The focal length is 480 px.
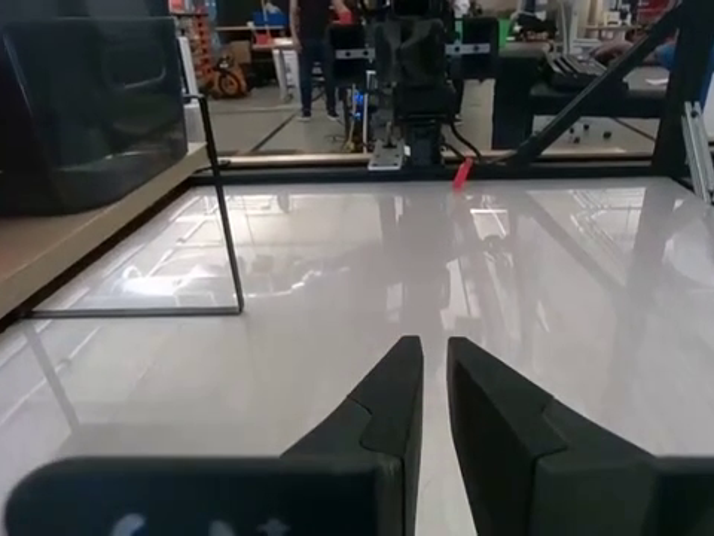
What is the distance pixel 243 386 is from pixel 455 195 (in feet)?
1.285

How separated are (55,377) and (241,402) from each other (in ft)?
0.474

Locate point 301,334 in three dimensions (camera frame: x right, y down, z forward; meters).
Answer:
(-0.042, 0.051, 0.374)

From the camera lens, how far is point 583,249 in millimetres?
472

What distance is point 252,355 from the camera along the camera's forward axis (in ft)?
1.168

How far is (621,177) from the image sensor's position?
0.643 m

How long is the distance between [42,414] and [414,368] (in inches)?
12.97

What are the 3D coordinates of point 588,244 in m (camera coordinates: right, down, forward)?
(0.237, -0.024, 0.477)

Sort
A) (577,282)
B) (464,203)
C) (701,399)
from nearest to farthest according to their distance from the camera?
(701,399) < (577,282) < (464,203)

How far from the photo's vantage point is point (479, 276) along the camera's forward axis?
439mm

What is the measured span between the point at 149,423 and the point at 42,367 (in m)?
0.116

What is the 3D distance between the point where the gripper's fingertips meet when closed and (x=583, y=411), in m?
0.235

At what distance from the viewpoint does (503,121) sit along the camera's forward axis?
979 millimetres

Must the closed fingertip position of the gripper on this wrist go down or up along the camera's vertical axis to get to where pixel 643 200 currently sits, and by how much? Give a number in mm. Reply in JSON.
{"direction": "up", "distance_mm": 104}

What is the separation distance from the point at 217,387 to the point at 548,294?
275 mm

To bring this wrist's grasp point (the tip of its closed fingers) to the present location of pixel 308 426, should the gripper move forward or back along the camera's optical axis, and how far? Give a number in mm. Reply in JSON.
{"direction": "forward", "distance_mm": 186}

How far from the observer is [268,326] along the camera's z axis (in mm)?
385

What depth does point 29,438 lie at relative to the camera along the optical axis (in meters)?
0.311

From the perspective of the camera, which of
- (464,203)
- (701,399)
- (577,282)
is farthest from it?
(464,203)

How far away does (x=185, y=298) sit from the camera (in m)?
0.425

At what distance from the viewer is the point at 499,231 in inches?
20.37

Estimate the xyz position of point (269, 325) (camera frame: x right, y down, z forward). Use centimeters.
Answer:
(-6.8, 4.5, 38.7)

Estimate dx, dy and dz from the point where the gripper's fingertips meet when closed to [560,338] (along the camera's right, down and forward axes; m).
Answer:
(0.135, 0.033, 0.243)

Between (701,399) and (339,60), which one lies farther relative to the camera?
(339,60)

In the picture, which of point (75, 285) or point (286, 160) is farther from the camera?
point (286, 160)

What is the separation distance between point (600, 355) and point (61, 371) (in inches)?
15.34
